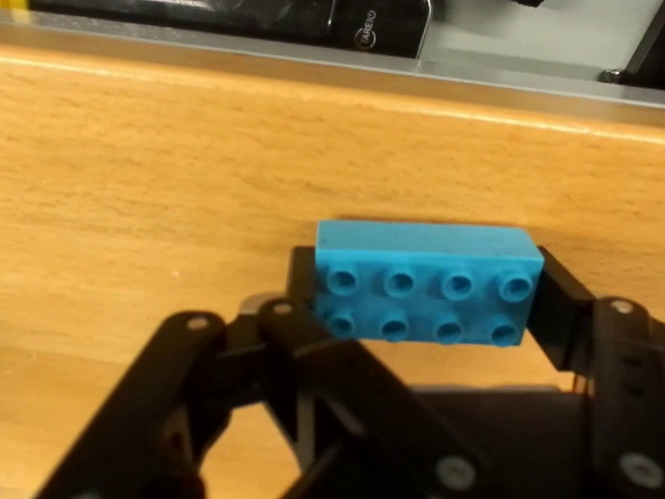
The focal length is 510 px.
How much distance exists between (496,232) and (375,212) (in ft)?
0.125

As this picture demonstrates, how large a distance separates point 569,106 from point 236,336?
0.123 m

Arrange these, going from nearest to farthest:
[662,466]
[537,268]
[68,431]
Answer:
[662,466] < [537,268] < [68,431]

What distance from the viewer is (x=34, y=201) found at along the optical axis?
6.65 inches

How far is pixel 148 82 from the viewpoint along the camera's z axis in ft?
0.481

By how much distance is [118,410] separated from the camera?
0.086m

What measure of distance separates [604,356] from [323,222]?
0.289 ft

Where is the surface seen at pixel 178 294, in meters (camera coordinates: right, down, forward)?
(-0.056, 0.016, 0.185)

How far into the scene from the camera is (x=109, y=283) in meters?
0.185

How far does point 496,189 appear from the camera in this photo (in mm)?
158

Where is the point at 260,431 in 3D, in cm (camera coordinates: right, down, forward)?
(-3.2, 8.0, 22.1)

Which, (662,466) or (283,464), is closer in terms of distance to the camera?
(662,466)

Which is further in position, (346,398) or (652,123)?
(652,123)

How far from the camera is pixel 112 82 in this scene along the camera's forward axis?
0.147 meters

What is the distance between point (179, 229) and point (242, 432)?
0.101 metres

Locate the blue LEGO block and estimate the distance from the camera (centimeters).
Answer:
[427,283], 14.7 centimeters

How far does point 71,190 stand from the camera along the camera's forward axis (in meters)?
0.166

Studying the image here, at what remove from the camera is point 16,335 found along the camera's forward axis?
20.1cm
